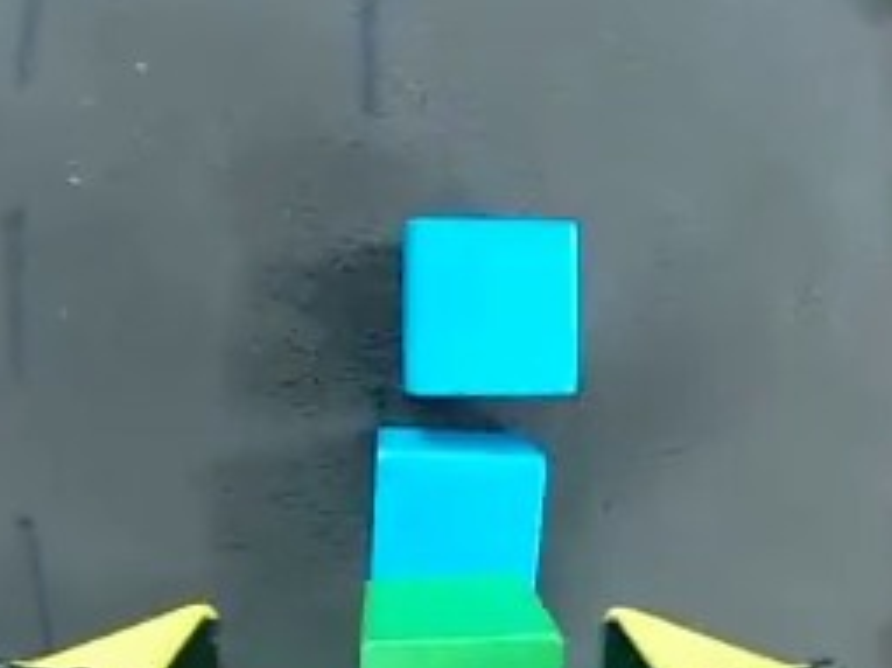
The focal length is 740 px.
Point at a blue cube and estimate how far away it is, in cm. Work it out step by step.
Pixel: (487, 278)
Edges: (491, 218), (491, 396)
Span in the image = 396 - 218 = 178 px
Physical span: about 3.1 cm
Distance = focal length * physical span / span in the image = 740 * 3.1 / 178 = 12.9 cm
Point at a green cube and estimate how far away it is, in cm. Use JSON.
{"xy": [463, 659], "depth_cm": 9.9}
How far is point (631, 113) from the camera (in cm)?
15.7
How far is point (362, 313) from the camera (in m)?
0.156
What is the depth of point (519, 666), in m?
0.100
